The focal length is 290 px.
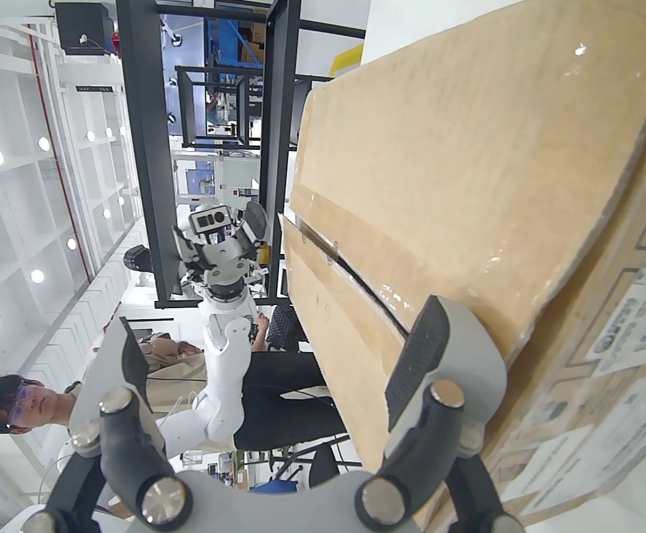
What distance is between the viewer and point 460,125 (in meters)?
0.112

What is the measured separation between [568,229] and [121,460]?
0.121m

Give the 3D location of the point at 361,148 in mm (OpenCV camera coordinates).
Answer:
(22, -69, 185)

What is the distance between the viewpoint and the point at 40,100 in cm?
376.1

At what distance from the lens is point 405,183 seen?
0.466 feet

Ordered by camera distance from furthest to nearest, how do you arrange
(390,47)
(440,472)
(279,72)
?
1. (279,72)
2. (390,47)
3. (440,472)

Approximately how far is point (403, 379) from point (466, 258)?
4.8cm

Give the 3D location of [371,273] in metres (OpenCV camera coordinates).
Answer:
(0.025, 0.006, 0.167)

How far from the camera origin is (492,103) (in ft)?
0.326

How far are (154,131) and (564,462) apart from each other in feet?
2.863

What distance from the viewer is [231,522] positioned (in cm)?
4.7

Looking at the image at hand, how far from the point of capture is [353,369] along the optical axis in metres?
0.194

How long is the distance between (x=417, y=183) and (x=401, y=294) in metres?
0.050

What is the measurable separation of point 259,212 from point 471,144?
12.66 inches

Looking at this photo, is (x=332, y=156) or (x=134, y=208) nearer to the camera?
(x=332, y=156)

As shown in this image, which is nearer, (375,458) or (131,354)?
(131,354)

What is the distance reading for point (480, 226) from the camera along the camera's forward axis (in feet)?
0.332

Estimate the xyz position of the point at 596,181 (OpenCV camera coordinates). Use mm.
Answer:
(65, -20, 75)

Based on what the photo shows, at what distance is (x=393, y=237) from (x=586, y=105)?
0.083 metres

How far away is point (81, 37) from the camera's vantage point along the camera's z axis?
2.842 meters

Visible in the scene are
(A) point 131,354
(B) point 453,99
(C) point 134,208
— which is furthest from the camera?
(C) point 134,208

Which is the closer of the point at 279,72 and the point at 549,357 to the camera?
the point at 549,357

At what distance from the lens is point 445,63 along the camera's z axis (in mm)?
119
